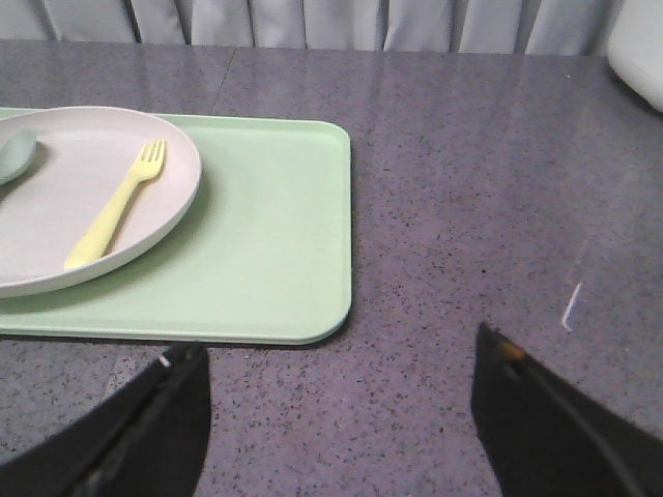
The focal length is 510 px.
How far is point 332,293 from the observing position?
337 millimetres

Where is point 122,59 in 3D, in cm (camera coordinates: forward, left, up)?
(61.7, 24.6, 21.2)

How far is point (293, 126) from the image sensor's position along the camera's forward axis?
49.3 cm

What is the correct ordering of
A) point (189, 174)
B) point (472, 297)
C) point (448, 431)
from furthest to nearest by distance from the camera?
point (189, 174), point (472, 297), point (448, 431)

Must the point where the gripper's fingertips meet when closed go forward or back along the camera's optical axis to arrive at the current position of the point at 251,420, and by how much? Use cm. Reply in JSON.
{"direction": "forward", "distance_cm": 15.4}

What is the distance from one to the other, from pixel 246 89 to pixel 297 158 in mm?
156

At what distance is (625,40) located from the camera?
55.5 centimetres

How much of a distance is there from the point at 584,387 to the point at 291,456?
16.9 centimetres

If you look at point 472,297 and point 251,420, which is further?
point 472,297

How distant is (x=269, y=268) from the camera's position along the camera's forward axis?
0.35m

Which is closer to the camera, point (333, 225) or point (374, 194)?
point (333, 225)

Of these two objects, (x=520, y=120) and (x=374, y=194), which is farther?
(x=520, y=120)

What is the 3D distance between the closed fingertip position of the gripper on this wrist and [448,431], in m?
0.18

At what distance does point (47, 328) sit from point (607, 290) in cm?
35.7

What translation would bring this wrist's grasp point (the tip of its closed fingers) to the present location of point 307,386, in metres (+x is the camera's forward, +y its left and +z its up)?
(0.170, 0.015, -0.052)

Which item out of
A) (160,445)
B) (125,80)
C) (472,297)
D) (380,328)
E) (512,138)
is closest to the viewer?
(160,445)

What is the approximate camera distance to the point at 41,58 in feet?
2.01

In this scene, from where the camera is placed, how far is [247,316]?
1.055ft

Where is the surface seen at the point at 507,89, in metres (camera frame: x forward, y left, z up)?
(0.586, -0.204, 0.168)

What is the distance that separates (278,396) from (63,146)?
32.3 cm

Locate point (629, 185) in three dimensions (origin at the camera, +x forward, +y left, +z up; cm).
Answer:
(44.6, -26.1, 4.4)

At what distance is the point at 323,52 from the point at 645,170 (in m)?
0.39

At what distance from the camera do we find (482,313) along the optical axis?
13.04 inches

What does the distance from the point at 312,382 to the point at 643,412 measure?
182mm

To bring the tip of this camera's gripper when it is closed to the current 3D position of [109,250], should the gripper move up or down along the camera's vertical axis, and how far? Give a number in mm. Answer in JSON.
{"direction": "up", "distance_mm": 22}

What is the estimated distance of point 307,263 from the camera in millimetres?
359

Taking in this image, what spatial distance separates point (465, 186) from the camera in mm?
438
